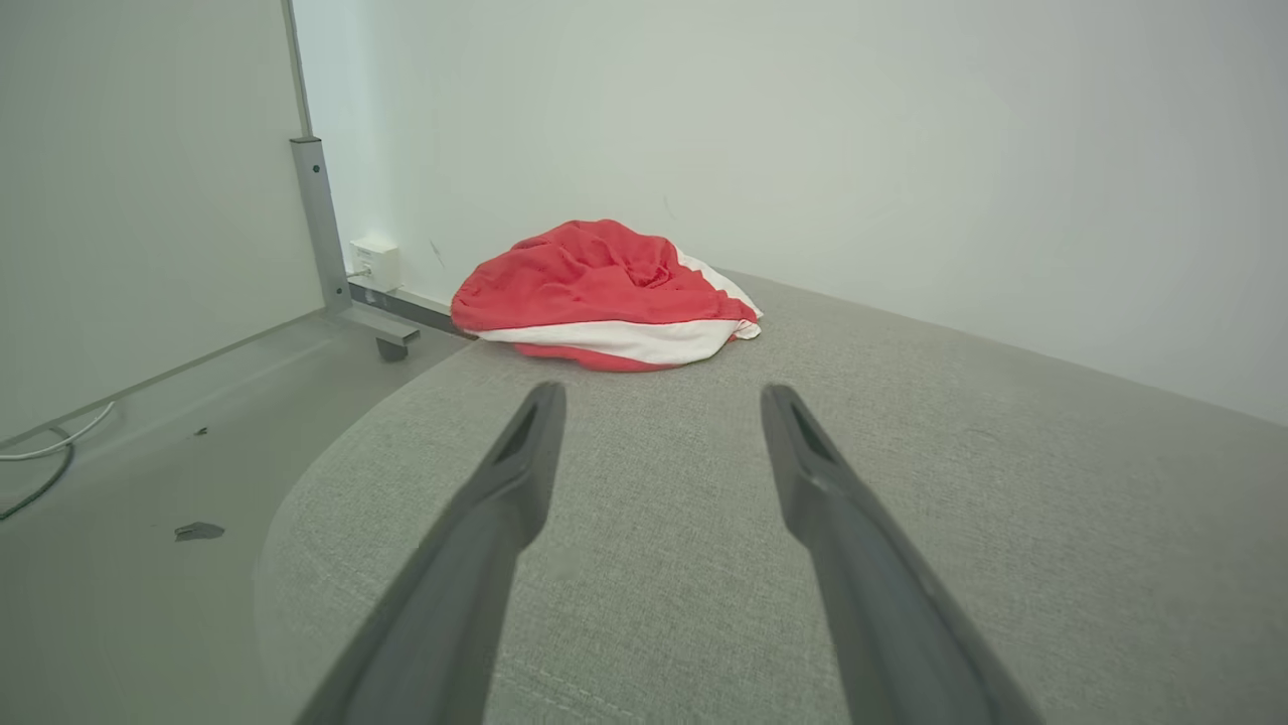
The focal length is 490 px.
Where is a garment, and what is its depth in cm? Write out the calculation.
Pixel: (604, 292)
Endpoints: (476, 268), (760, 328)
Span in the image = √((760 - 476)² + (328 - 268)²) = 290 px
Actual span ≈ 24.6 cm
Distance from the camera = focal length × actual span / span in the image = 490 × 24.6 / 290 = 41.6 cm
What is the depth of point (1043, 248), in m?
0.616
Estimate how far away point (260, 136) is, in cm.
71.1
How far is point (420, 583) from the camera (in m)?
0.062
